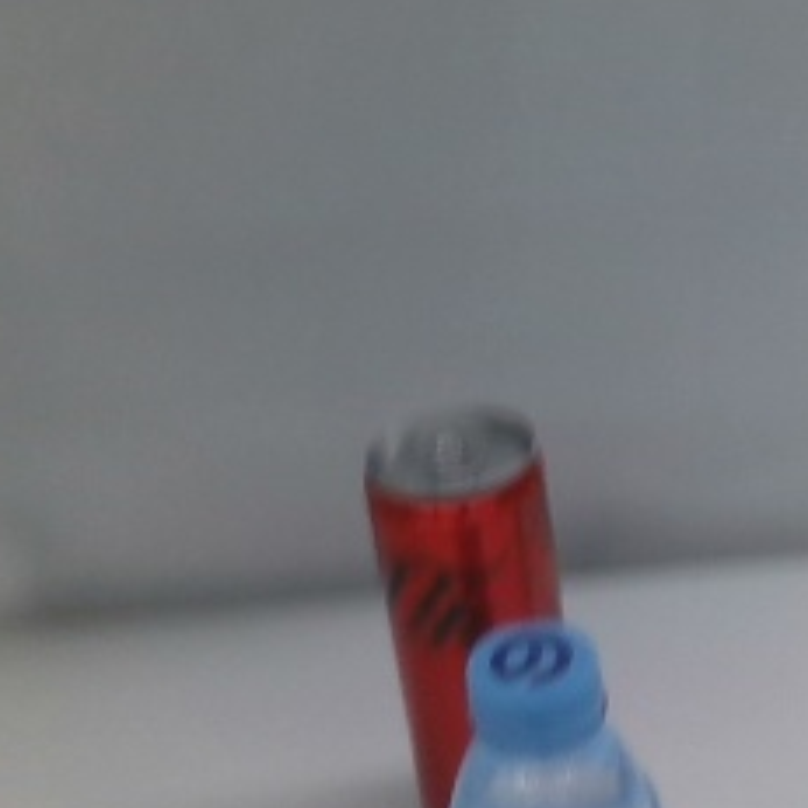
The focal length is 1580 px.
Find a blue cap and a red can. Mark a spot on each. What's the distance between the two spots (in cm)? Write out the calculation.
Blue cap: pixel (536, 673), depth ~ 35.8 cm
Red can: pixel (452, 480), depth ~ 47.9 cm
Gap in the image plane ~ 4.0 cm
Depth gap = 47.9 - 35.8 = 12.1 cm
Distance = sqrt(gap in the image plane**2 + depth gap**2) = sqrt(4.0**2 + 12.1**2) = 12.7 cm
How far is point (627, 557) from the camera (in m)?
0.716
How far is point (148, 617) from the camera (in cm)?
71.4
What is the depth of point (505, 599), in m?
0.485
